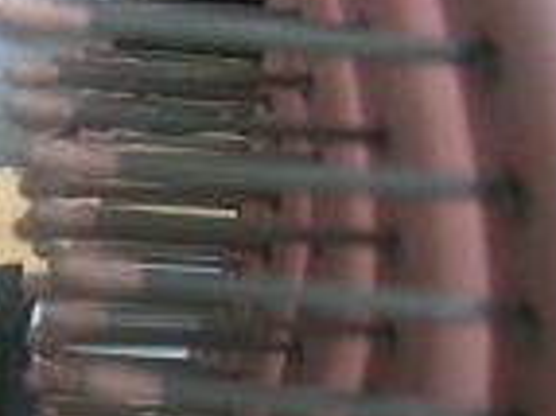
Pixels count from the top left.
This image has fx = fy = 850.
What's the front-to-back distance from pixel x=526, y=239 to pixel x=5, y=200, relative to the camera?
The range offset of pixel x=5, y=200 beyond pixel x=526, y=239 is 340 millimeters.
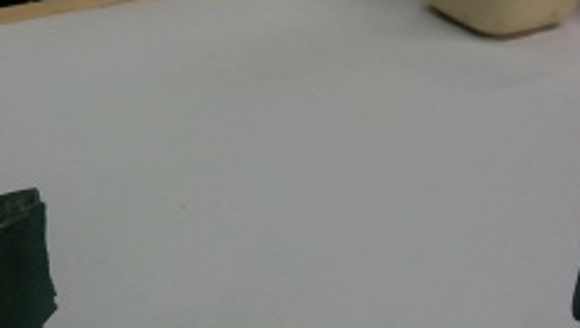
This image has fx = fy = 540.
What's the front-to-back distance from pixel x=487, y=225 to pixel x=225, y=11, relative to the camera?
The range offset of pixel x=225, y=11 beyond pixel x=487, y=225 is 183 millimeters.
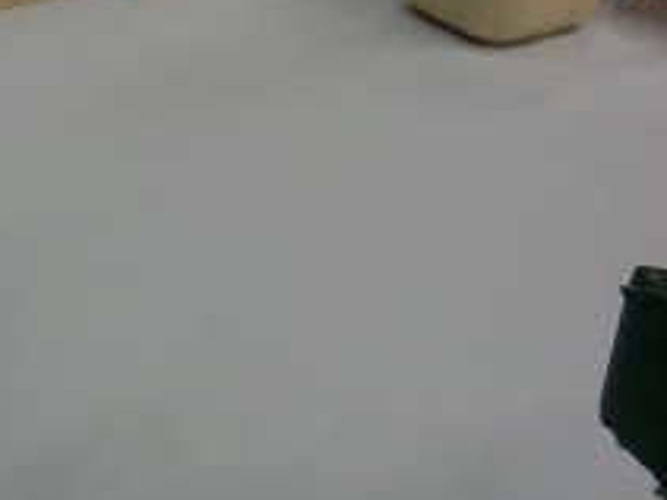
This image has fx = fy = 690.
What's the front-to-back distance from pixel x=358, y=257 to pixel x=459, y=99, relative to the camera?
The range offset of pixel x=459, y=99 beyond pixel x=358, y=257 is 93 millimeters.
